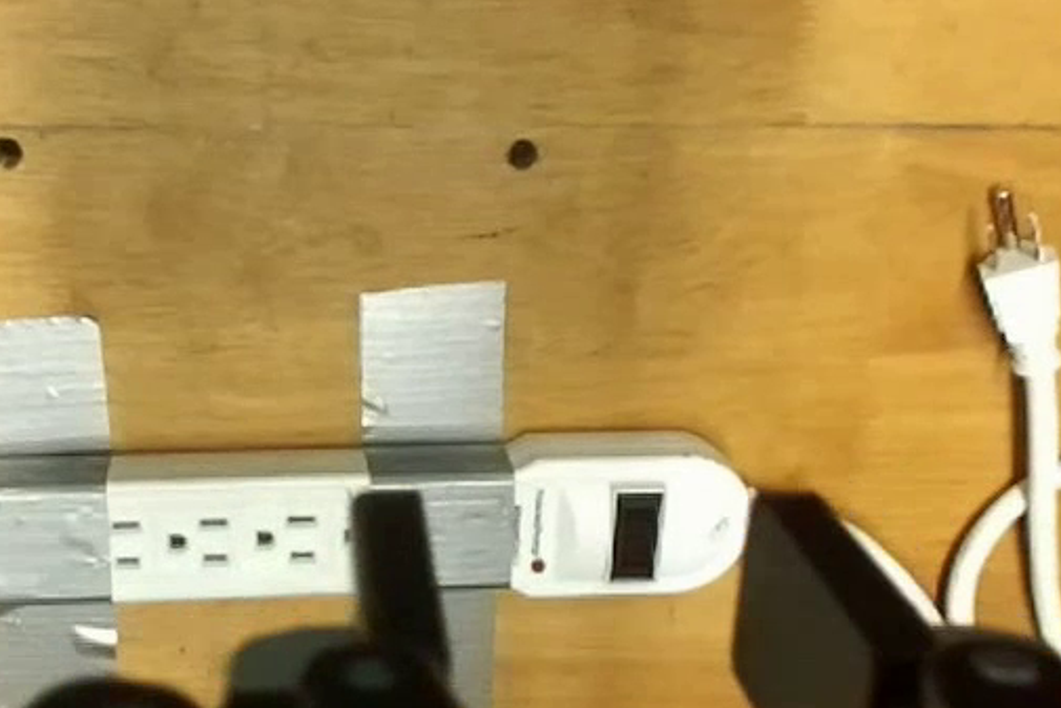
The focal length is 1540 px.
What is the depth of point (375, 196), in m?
0.495
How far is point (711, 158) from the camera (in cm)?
49.6
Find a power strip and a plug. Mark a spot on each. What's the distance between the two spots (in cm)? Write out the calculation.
Power strip: pixel (629, 498), depth: about 50.6 cm
Plug: pixel (1022, 274), depth: about 49.4 cm
Gap across the image: about 14.3 cm
Depth gap = 50.6 - 49.4 = 1.2 cm
Total distance = sqrt(gap across the image^2 + depth gap^2) = sqrt(14.3^2 + 1.2^2) = 14.4 cm
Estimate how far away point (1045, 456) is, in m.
0.522
